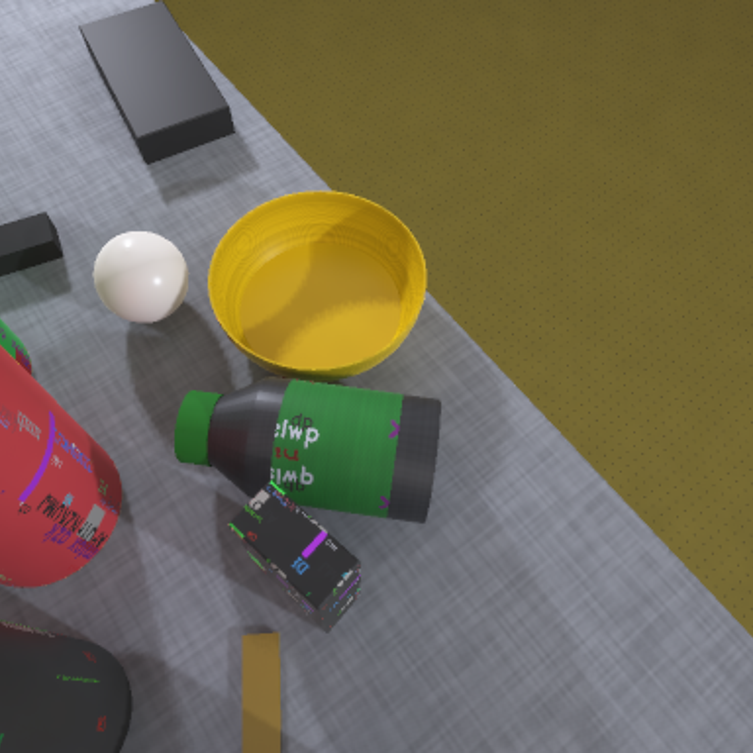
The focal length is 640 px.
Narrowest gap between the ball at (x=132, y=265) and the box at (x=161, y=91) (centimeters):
7.3 cm
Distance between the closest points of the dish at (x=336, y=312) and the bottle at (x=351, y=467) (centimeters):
0.5 cm
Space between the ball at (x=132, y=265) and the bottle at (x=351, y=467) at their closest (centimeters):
5.0 cm
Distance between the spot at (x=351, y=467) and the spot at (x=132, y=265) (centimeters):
13.6 cm
